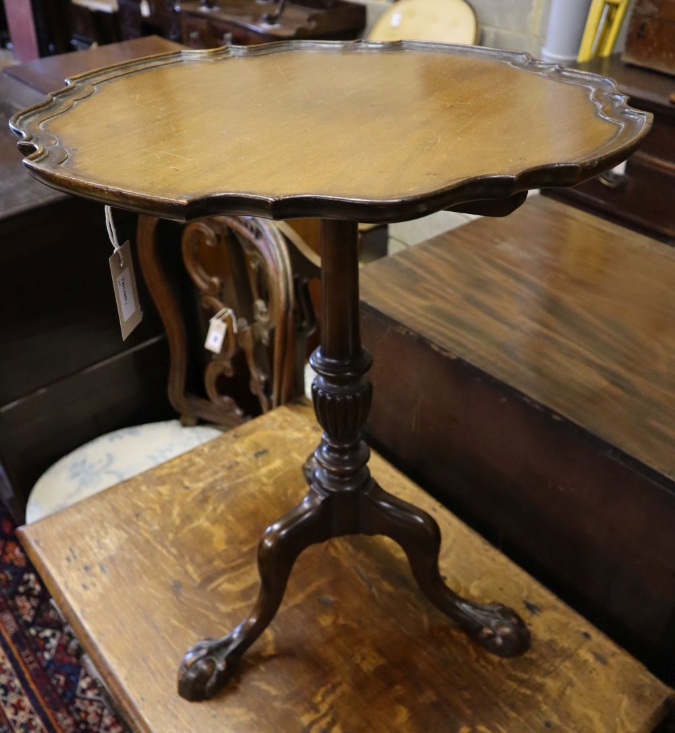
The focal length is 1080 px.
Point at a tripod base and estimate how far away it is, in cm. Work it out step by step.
Location: (325, 527)
Edges: (187, 653), (509, 609)
Apparent size = √((509 - 187)² + (653 - 609)²) = 325 px
Real size ≈ 38.4 cm
Depth = focal length · real size / apparent size = 1080 · 38.4 / 325 = 127.6 cm
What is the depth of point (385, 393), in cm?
158.4
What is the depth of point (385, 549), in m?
1.456
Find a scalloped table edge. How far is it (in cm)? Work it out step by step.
Location: (326, 203)
Edges: (18, 146), (642, 137)
Apparent size = √((642 - 18)² + (146 - 137)²) = 624 px
Real size ≈ 54.6 cm
Depth = focal length · real size / apparent size = 1080 · 54.6 / 624 = 94.5 cm
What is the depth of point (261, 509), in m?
1.504
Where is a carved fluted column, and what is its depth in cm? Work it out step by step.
Location: (341, 366)
Edges: (339, 223), (345, 528)
Apparent size = √((345 - 339)² + (528 - 223)²) = 305 px
Real size ≈ 33.5 cm
Depth = focal length · real size / apparent size = 1080 · 33.5 / 305 = 118.6 cm
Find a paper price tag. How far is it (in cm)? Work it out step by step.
Location: (125, 289)
Edges: (120, 247), (125, 339)
Apparent size = √((125 - 120)² + (339 - 247)²) = 92 px
Real size ≈ 9.4 cm
Depth = focal length · real size / apparent size = 1080 · 9.4 / 92 = 110.3 cm
